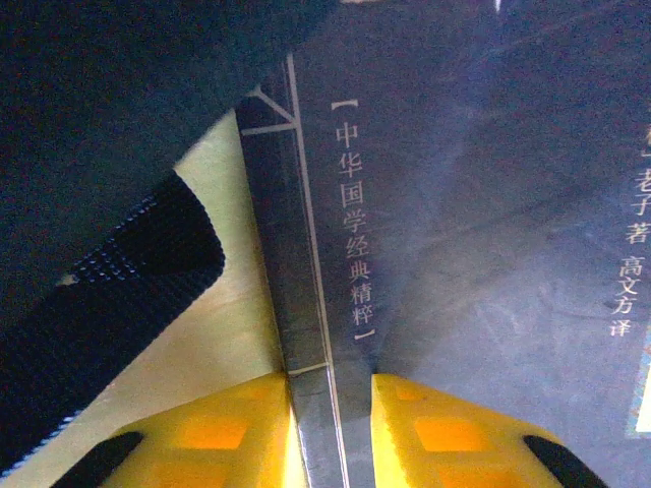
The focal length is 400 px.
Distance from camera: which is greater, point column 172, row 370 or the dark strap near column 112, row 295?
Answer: point column 172, row 370
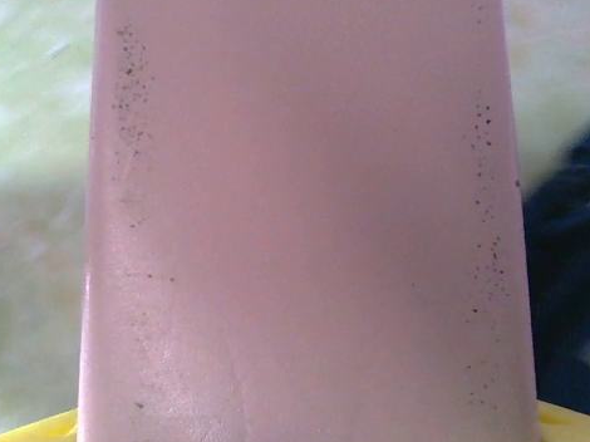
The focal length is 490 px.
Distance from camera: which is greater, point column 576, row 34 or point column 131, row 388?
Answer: point column 576, row 34
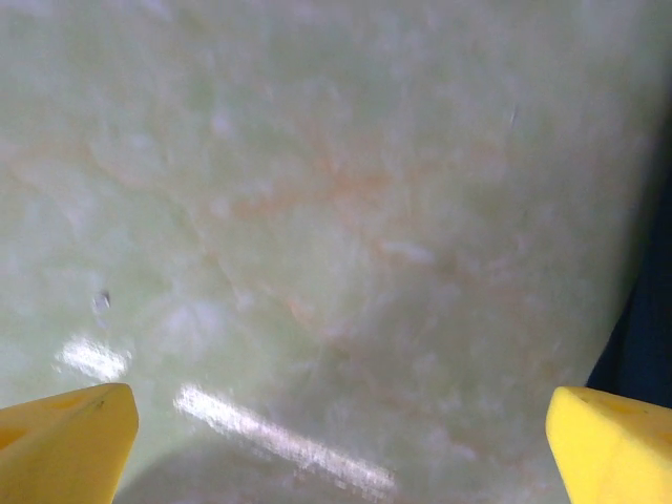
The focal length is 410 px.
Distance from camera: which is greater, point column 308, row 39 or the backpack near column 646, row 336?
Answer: the backpack near column 646, row 336
